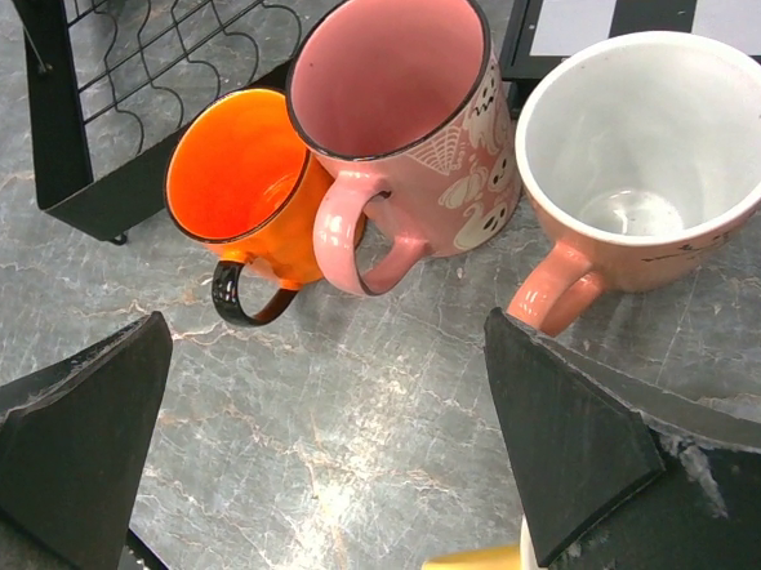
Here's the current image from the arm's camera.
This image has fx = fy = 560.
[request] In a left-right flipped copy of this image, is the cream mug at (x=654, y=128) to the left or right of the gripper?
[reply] left
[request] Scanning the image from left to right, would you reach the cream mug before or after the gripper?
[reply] after
